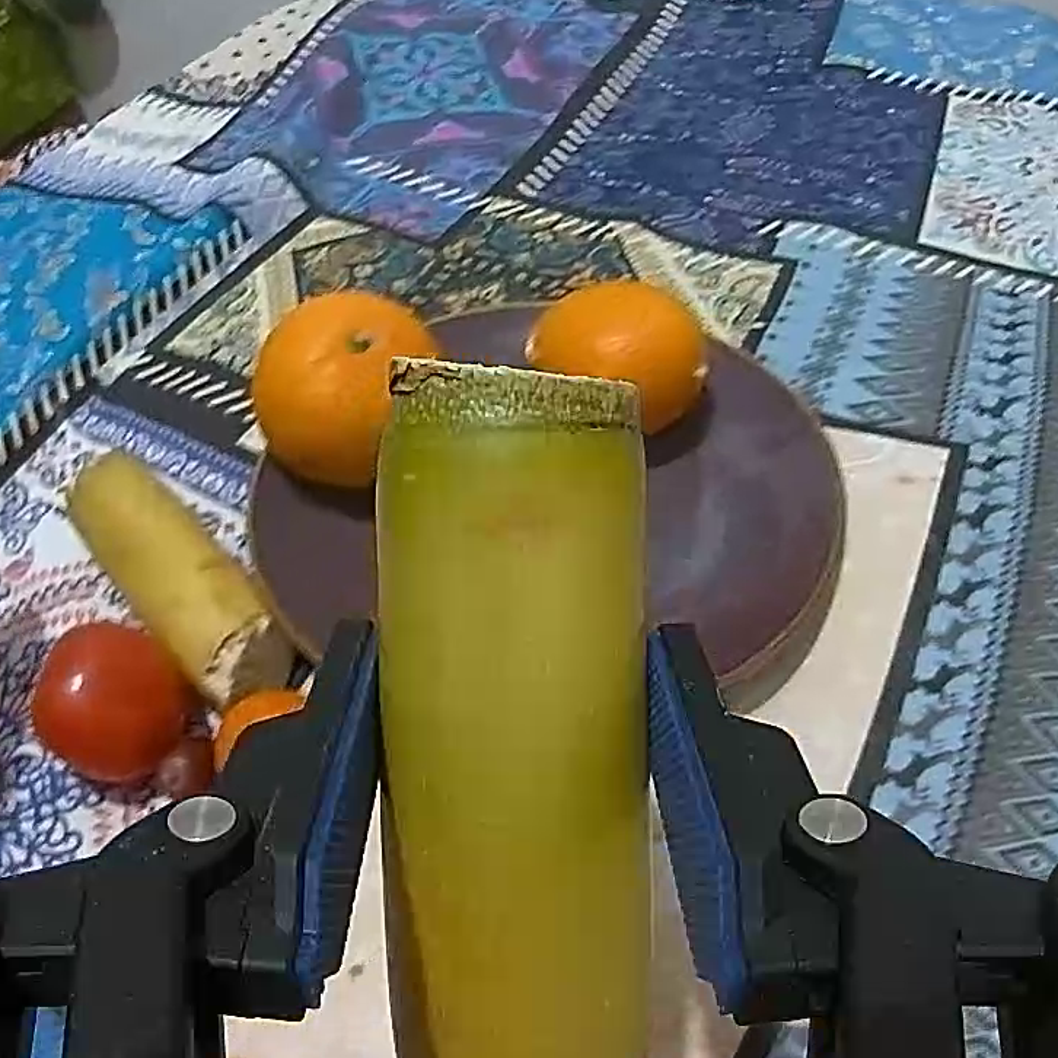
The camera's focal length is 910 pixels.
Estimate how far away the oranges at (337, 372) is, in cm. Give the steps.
Real size ≈ 6.6 cm
Edge pixels: (287, 471), (378, 293)
Size in pixels = √((378 - 287)² + (471 - 293)²) = 200 px
Distance = focal length × real size / size in pixels = 910 × 6.6 / 200 = 30.0 cm
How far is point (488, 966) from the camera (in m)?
0.10
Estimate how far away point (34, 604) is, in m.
0.30
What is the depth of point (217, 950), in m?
0.07
